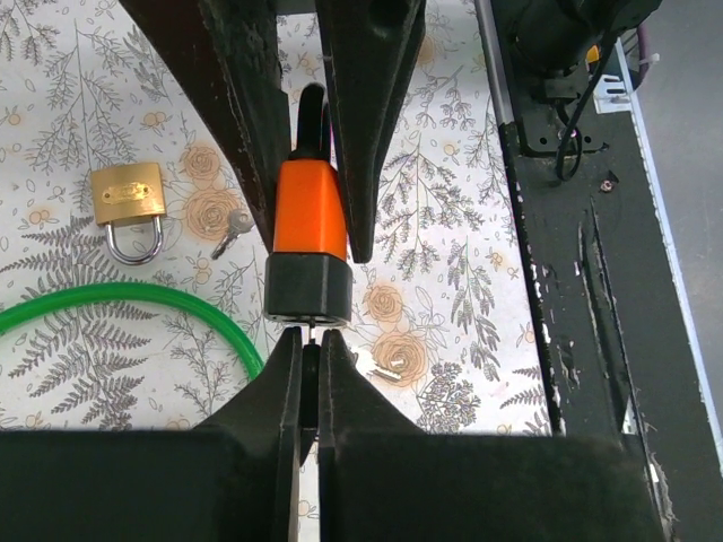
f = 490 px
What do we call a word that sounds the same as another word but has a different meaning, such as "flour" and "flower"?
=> It is called a homophone.
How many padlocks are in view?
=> There is one padlock in view.
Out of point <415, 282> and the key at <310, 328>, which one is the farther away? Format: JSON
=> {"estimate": "point <415, 282>"}
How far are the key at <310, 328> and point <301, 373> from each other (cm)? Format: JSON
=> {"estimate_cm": 2.9}
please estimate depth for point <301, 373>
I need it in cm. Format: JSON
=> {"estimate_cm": 10.6}
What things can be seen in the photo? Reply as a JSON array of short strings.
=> ["brass padlock", "keys", "green tube", "orange and black object", "black gripper jaws", "floral patterned surface", "black cable"]
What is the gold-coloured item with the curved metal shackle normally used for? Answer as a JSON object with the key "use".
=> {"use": "locking things such as gates, lockers or boxes to keep them secure"}
